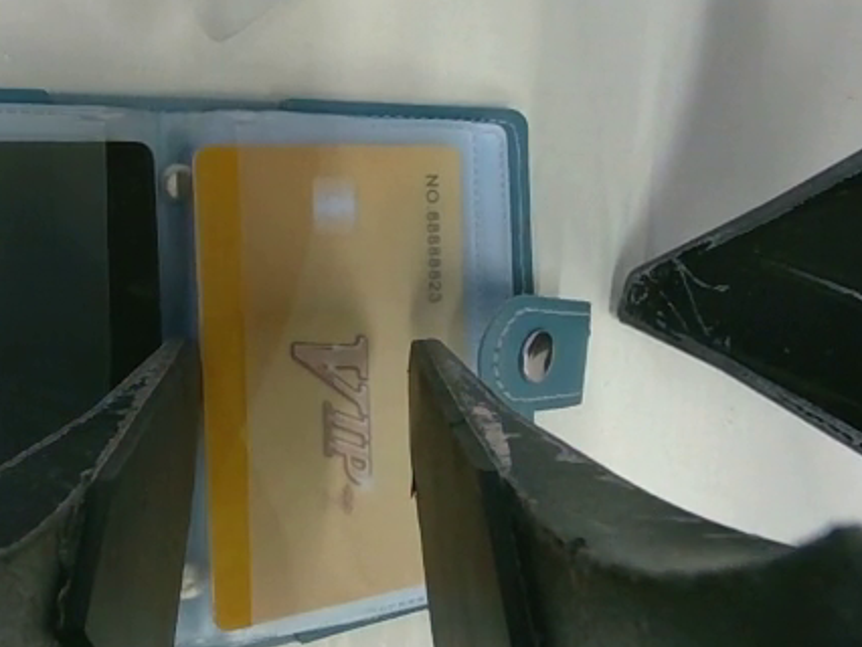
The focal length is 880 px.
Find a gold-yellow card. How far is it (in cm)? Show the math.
Pixel: (328, 219)
Opposite edges: (326, 145), (343, 604)
Size in pixels = √((343 - 326)² + (604 - 145)²) = 459 px
Physical size ≈ 8.4 cm
Depth = focal length × physical size / size in pixels = 880 × 8.4 / 459 = 16.1 cm
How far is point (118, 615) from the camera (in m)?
0.082
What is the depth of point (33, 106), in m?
0.145
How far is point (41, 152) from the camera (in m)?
0.144
